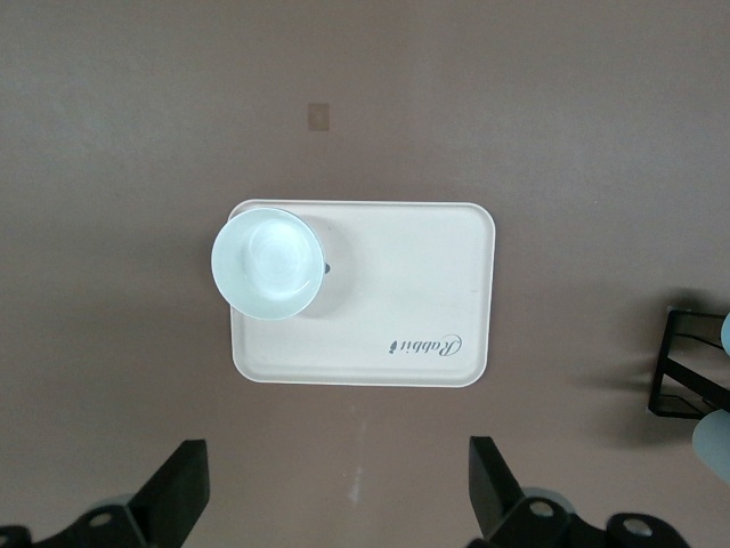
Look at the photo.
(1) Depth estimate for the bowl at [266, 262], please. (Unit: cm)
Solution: 50.3 centimeters.
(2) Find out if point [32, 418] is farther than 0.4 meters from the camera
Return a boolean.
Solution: True
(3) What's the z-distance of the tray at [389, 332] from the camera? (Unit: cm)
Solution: 53.3 centimeters.
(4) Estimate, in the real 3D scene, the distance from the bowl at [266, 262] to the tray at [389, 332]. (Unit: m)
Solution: 0.167 meters.
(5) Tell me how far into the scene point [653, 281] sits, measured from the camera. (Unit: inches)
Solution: 20.2 inches.
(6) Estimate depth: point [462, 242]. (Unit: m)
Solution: 0.510 meters.
